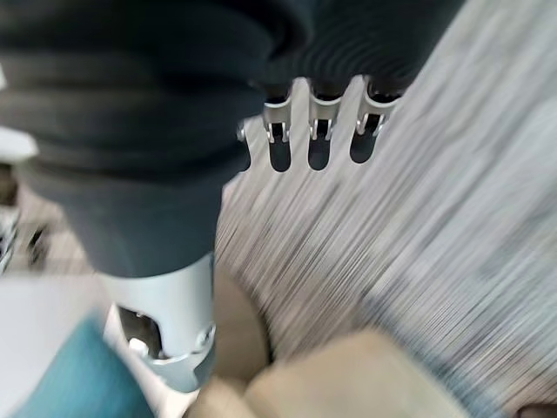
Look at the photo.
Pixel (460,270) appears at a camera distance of 0.549 metres.
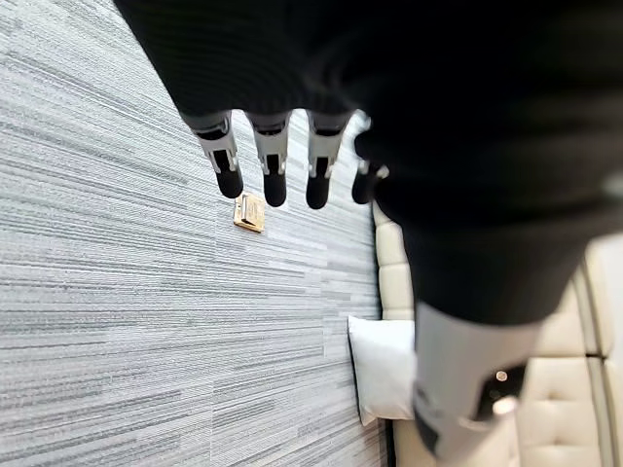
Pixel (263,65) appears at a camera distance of 0.074 metres.
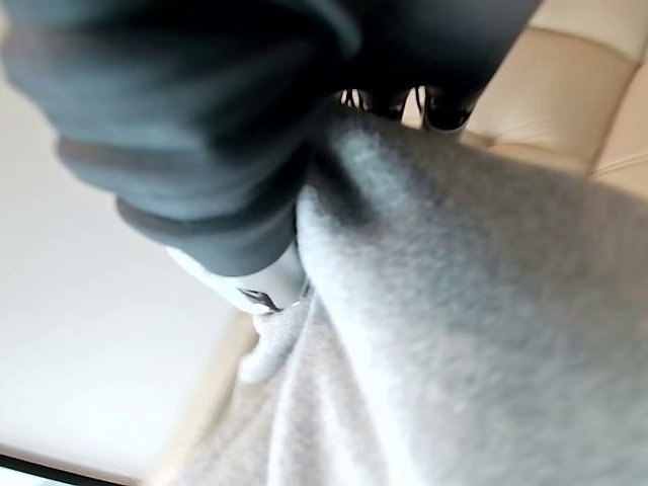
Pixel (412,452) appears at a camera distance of 0.071 metres.
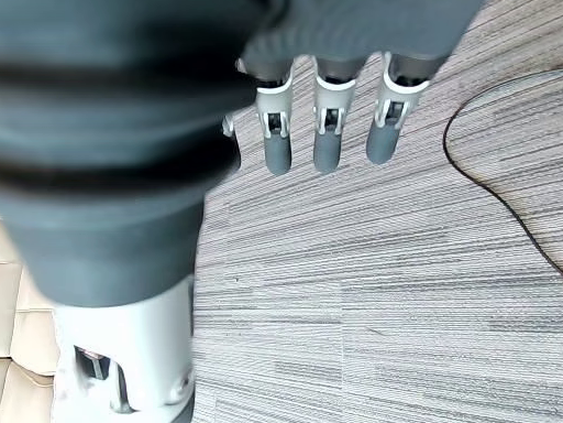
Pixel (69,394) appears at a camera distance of 0.935 metres.
